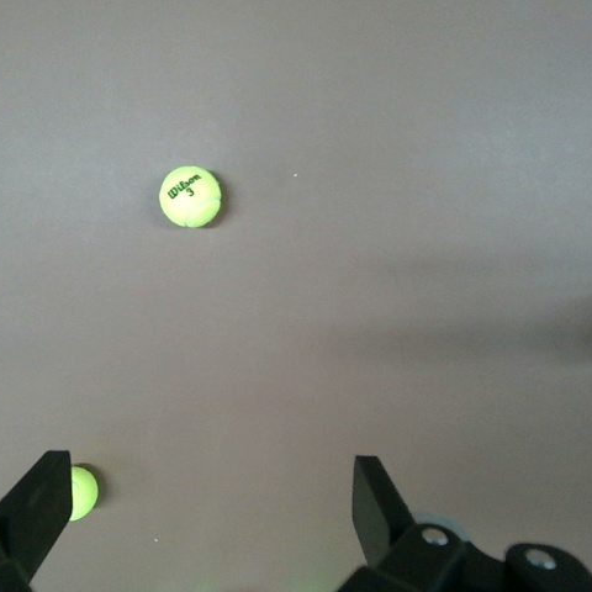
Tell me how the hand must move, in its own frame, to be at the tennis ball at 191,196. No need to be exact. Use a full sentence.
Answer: The hand-frame displacement from the fingertips to the tennis ball at 191,196 is 5 cm left, 14 cm up and 37 cm forward.
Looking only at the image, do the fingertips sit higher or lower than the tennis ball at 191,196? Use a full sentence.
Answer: The fingertips are lower in the image.
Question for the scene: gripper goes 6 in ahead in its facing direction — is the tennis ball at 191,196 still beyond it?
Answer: Yes.
